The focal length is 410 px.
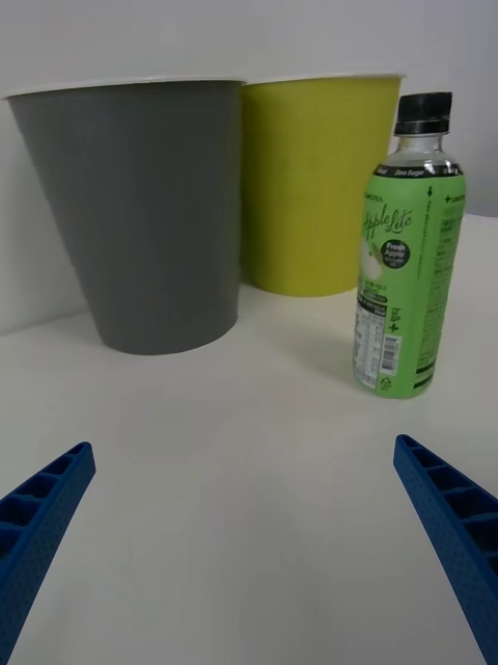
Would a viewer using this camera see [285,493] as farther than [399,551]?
Yes

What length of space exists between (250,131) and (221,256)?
144 millimetres

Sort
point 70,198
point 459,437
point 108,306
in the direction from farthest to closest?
1. point 108,306
2. point 70,198
3. point 459,437

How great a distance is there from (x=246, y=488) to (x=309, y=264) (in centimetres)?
29.7

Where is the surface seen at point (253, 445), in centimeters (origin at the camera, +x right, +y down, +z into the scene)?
(0.4, 7.5, 27.9)

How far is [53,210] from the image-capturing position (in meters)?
0.348

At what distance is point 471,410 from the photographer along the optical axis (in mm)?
300

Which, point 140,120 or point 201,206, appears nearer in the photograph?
point 140,120

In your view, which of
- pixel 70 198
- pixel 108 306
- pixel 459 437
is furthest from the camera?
pixel 108 306

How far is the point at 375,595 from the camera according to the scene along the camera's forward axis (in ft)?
0.611

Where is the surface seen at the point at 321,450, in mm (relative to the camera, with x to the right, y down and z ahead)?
(49, 77, 273)

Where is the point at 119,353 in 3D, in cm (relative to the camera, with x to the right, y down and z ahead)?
(-12.4, 1.9, 39.6)

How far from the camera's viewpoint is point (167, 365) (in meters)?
0.371

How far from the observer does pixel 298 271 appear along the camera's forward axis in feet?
1.582

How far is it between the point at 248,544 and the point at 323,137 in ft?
1.193

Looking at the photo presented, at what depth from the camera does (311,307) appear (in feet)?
1.536

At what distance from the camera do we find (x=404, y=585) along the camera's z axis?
7.44 inches

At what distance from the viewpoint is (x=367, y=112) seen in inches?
15.70

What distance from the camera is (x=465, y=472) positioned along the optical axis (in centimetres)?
24.7

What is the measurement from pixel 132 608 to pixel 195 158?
0.951ft

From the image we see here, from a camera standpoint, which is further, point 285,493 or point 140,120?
point 140,120

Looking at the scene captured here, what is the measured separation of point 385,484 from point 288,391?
110mm

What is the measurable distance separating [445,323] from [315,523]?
28.4cm
